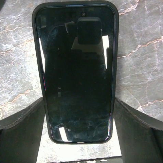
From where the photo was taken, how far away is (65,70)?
0.425ft

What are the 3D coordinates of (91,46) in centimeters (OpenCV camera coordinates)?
(0.9, -3.2, 12.2)

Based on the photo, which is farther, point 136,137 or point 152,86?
point 152,86

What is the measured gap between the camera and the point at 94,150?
0.179 meters

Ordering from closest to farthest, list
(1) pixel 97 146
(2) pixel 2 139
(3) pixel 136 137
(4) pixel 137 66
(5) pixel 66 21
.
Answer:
(2) pixel 2 139
(3) pixel 136 137
(5) pixel 66 21
(4) pixel 137 66
(1) pixel 97 146

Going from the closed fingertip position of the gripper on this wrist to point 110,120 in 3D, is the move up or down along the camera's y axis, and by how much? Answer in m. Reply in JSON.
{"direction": "down", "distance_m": 0.023}

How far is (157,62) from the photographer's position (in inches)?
5.34

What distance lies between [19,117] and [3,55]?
0.260 ft

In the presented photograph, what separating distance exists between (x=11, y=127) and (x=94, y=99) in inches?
3.39

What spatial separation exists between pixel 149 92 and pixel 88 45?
0.288 feet

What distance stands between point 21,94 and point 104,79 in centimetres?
9.5

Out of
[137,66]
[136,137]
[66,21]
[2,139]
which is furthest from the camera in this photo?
[137,66]

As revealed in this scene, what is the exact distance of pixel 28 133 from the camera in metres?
0.093

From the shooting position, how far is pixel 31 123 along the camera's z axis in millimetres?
99

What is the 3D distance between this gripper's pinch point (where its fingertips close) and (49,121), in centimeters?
4.2

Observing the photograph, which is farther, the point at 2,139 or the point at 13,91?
the point at 13,91

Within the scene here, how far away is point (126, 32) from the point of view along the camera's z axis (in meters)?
0.126

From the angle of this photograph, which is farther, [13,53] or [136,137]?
[13,53]

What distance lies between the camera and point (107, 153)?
0.591 feet

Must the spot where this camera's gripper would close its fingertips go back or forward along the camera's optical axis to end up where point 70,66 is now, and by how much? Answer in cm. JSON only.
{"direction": "back", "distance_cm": 2.1}

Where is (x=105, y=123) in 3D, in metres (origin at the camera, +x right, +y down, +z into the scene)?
(0.027, 0.047, 0.149)

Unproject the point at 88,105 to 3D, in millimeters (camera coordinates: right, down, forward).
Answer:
(7, 26, 142)

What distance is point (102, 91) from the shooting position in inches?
5.40

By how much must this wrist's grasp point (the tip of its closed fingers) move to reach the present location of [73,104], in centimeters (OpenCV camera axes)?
(-0.6, 0.3, -0.7)

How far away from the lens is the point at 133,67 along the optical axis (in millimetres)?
138

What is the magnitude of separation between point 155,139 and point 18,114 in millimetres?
87

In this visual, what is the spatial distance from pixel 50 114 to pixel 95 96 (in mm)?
55
